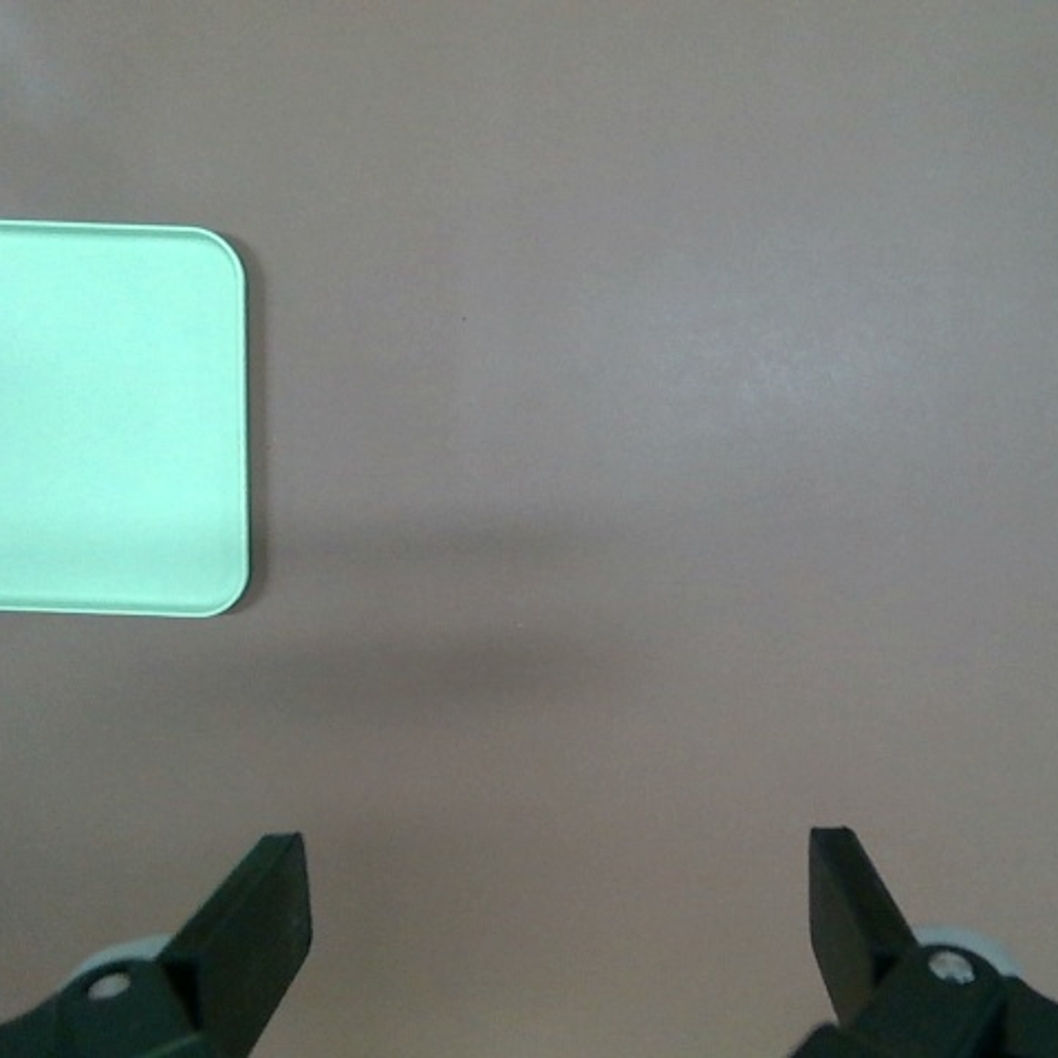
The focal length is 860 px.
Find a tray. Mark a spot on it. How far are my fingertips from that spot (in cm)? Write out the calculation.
Where the fingertips would meet: at (559, 843), depth ≈ 16.4 cm
Tray: at (78, 408), depth ≈ 58.4 cm
Ahead = object depth − fingertip depth = 58.4 − 16.4 = 42.0 cm
Right of the fingertips ≈ -36.1 cm
Down from the fingertips ≈ -14.5 cm
Straight-line distance = √(ahead² + right² + down²) = √(42.0² + (-36.1)² + (-14.5)²) = 57.2 cm
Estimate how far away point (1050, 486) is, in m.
0.594
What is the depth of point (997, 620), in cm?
60.6
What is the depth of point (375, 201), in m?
0.572
